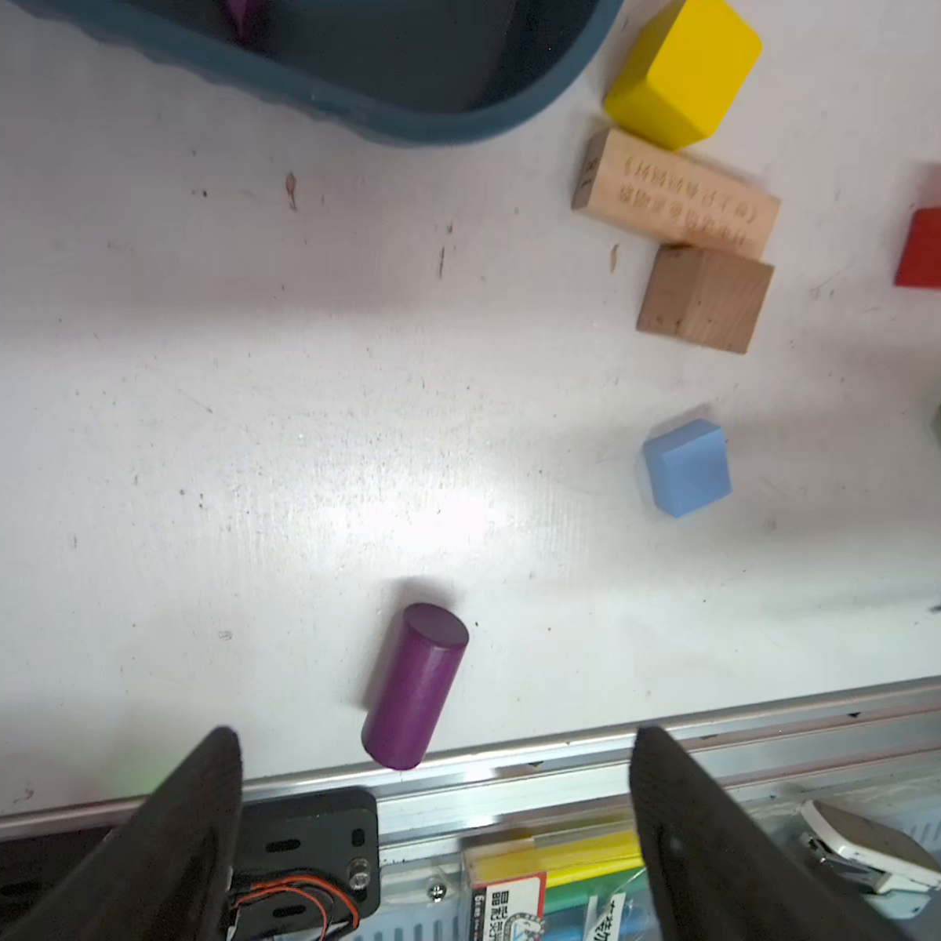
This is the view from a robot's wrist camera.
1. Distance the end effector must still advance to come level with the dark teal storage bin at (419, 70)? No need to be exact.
15 centimeters.
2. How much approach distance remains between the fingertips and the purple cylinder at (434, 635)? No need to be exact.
10 centimeters.
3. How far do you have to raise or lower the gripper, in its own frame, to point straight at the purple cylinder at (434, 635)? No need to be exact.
Go 7 centimeters down.
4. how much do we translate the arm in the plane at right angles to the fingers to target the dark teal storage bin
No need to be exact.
Left: 1 centimeter and up: 12 centimeters.
